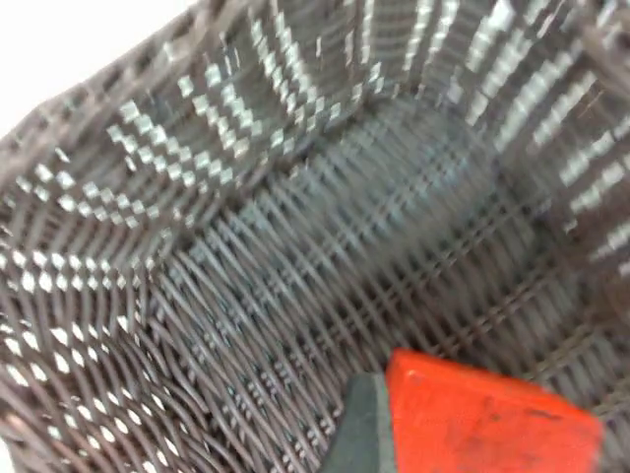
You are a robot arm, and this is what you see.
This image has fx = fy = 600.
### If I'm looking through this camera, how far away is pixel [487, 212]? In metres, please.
0.197 m

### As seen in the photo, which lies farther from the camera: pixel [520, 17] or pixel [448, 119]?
pixel [448, 119]

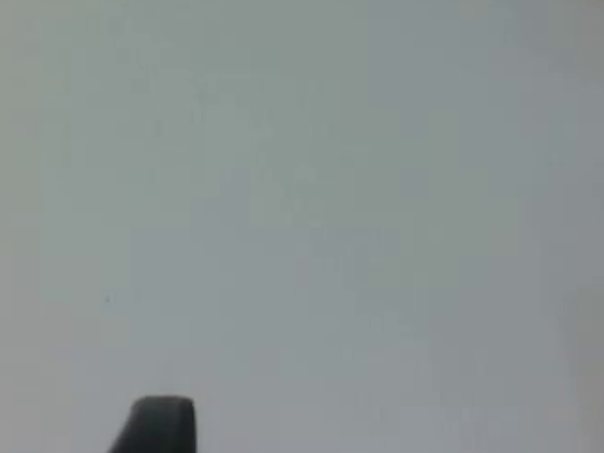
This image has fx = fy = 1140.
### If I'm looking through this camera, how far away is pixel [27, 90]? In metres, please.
0.538 m

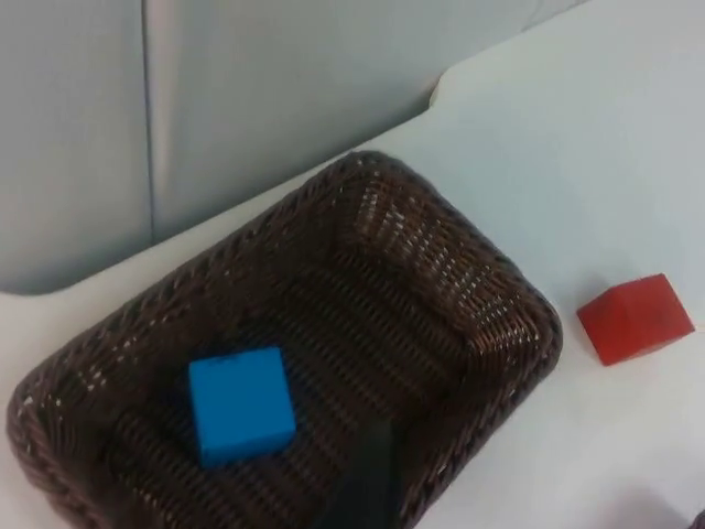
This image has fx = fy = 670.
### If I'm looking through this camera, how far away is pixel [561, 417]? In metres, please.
0.487 m

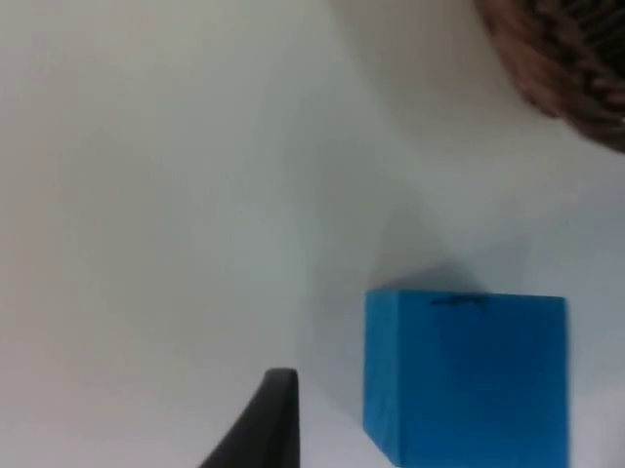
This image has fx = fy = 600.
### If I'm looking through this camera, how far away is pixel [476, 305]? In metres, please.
0.171 m

